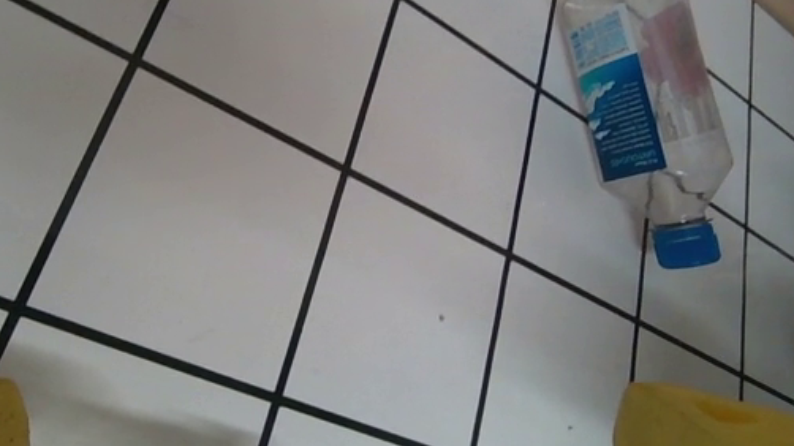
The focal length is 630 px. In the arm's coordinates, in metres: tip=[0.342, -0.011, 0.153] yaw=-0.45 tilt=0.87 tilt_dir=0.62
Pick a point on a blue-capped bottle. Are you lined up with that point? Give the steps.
Blue-capped bottle: pixel (660, 147)
Going straight down, the gripper lands at: (112, 383)
Gap right in the picture ≈ 0.253 m
Gap up in the picture ≈ 0.112 m
Picture right, in the arm's axes = (cos(yaw), sin(yaw)) = (cos(-0.45), sin(-0.45)) = (0.900, -0.435)
Picture up, in the arm's axes = (-sin(yaw), cos(yaw)) = (0.435, 0.900)
Move = gap right × picture right + gap up × picture up = 0.253 × (0.900, -0.435) + 0.112 × (0.435, 0.900) = (0.276, -0.009) m
Target = tip + move = (0.342, -0.011) + (0.276, -0.009) = (0.618, -0.020) m
Distance to move = √(0.276² + (-0.009)²) = 0.276 m
Lined up (within 0.02 m)? 0.276 ≥ 0.02, so no
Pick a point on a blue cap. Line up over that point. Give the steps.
Blue cap: pixel (688, 244)
Going straight down, the gripper lands at: (112, 383)
Gap right in the picture ≈ 0.281 m
Gap up in the picture ≈ 0.066 m
Picture right, in the arm's axes = (cos(yaw), sin(yaw)) = (cos(-0.45), sin(-0.45)) = (0.900, -0.435)
Picture up, in the arm's axes = (-sin(yaw), cos(yaw)) = (0.435, 0.900)
Move = gap right × picture right + gap up × picture up = 0.281 × (0.900, -0.435) + 0.066 × (0.435, 0.900) = (0.282, -0.063) m
Target = tip + move = (0.342, -0.011) + (0.282, -0.063) = (0.624, -0.074) m
Distance to move = √(0.282² + (-0.063)²) = 0.289 m
Lined up already (within 0.02 m)? 0.289 ≥ 0.02, so no
